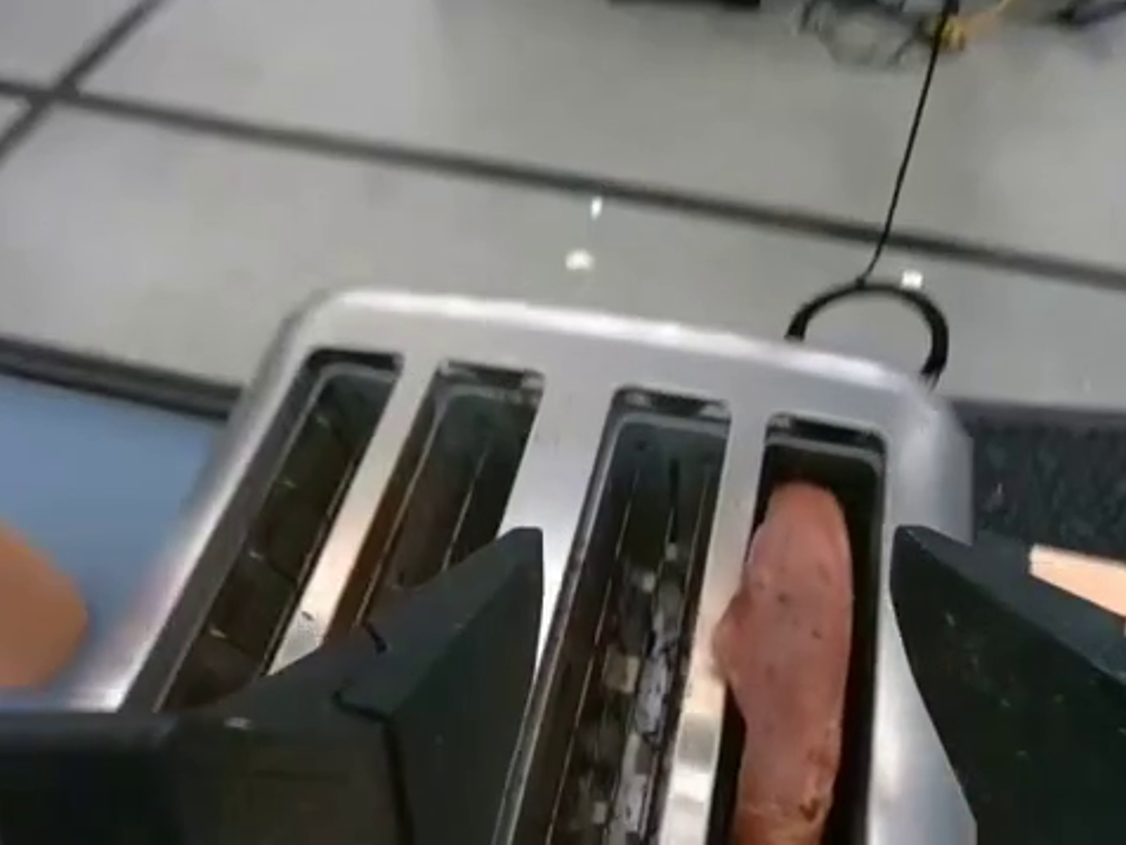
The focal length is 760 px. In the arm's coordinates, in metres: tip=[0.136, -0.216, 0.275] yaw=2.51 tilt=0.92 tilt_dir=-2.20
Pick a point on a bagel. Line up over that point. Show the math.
Bagel: pixel (791, 645)
Going straight down, the gripper lands at: (679, 699)
Offset right in the image ~ 0.027 m
Offset up in the image ~ 0.009 m
Image right, in the arm's axes = (cos(yaw), sin(yaw)) = (cos(2.51), sin(2.51)) = (-0.807, 0.590)
Image up, in the arm's axes = (-sin(yaw), cos(yaw)) = (-0.590, -0.807)
Move = offset right * image right + offset up * image up = 0.027 * (-0.807, 0.590) + 0.009 * (-0.590, -0.807) = (-0.027, 0.009) m
New position = tip + move = (0.136, -0.216) + (-0.027, 0.009) = (0.109, -0.207) m
Distance to move = sqrt((-0.027)**2 + 0.009**2) = 0.028 m
Lined up before moving (within 0.02 m)? 0.028 >= 0.02, so no
